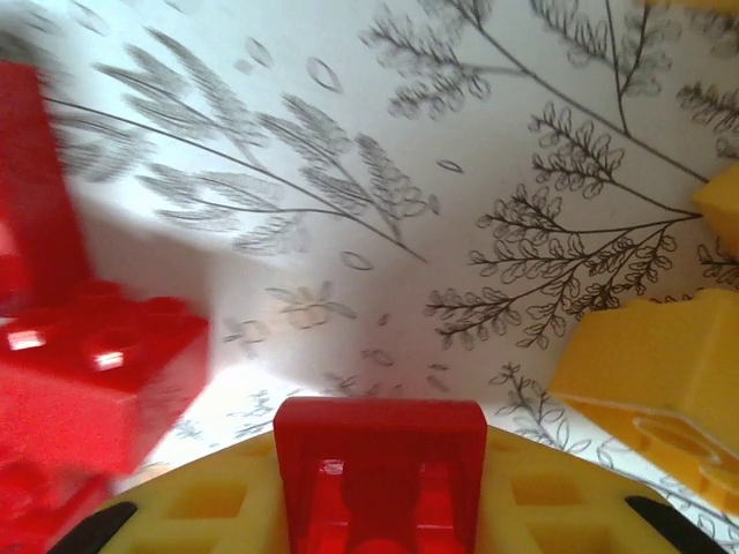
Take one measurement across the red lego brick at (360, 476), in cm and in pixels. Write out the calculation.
Real size: about 3.1 cm
Edge pixels: (282, 476), (480, 476)
Size in the image = 480 - 282 = 198 px
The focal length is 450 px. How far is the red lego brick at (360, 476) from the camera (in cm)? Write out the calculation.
Distance from the camera = focal length * real size / size in the image = 450 * 3.1 / 198 = 7.0 cm
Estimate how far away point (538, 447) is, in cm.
7.9
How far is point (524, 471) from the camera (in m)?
0.071
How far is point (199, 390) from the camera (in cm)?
10.7
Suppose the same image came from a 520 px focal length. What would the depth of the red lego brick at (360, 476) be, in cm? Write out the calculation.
Distance from the camera = focal length * real size / size in the image = 520 * 3.1 / 198 = 8.1 cm
